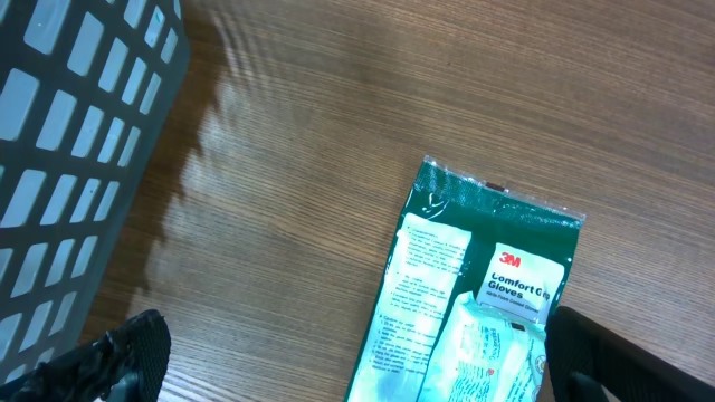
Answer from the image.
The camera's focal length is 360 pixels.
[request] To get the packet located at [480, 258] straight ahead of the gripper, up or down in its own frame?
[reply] down
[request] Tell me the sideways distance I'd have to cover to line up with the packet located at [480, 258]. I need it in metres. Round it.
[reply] right 0.09 metres
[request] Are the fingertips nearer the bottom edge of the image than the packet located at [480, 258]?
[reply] yes
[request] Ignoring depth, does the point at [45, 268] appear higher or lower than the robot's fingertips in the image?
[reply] higher
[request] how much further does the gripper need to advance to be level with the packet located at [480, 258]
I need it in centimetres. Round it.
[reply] around 16 centimetres
